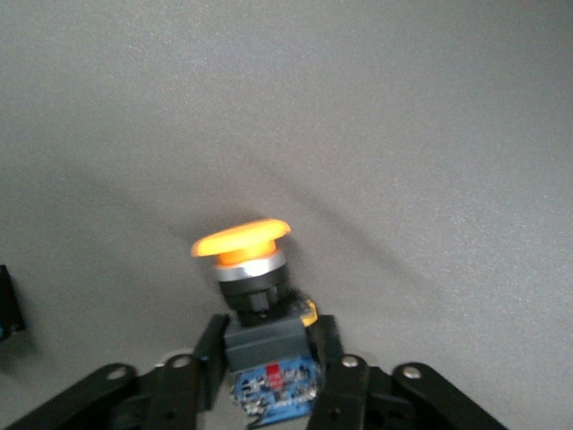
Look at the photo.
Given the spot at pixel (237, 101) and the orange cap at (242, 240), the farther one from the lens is the spot at pixel (237, 101).
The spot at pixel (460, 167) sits 0.167 meters from the camera.
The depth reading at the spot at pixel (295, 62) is 0.164 meters.
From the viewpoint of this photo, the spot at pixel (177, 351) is 0.164 meters away.
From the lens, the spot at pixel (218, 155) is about 0.164 meters away.
